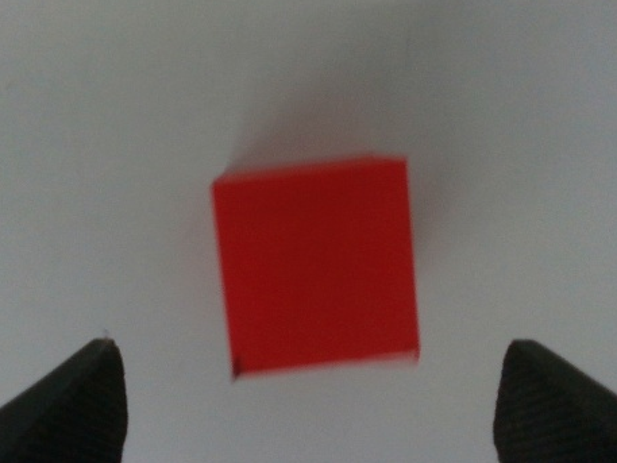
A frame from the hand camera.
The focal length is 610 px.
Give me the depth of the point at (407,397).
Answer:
0.220 m
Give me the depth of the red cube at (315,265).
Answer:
0.156 m
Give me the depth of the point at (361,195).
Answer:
0.154 m
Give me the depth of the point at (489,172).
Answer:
0.209 m
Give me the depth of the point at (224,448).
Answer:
0.218 m
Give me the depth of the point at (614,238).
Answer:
0.217 m
